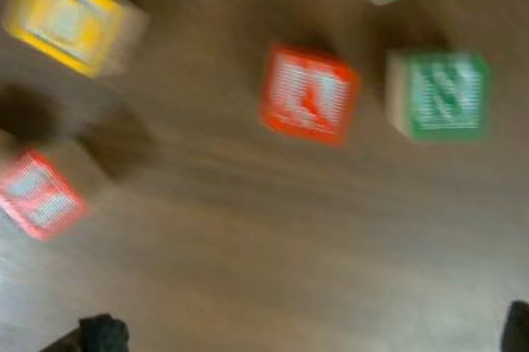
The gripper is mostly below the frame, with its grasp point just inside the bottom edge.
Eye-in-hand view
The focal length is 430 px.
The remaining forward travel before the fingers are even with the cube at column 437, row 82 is 10 cm.
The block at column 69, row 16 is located 14 cm from the end effector's fingertips.
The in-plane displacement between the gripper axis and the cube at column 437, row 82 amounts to 5 cm right and 3 cm up.
